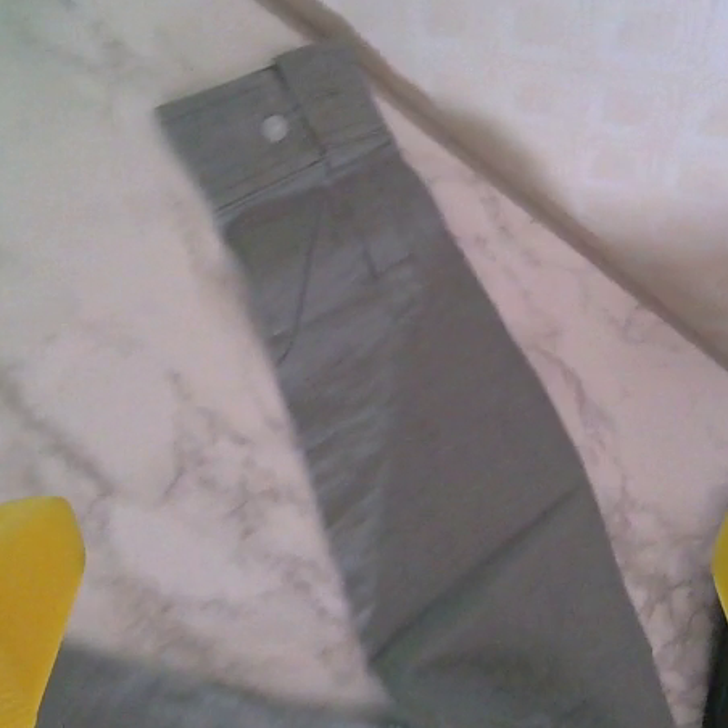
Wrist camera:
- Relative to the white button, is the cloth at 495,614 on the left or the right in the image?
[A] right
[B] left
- A
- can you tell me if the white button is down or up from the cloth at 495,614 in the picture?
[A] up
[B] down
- A
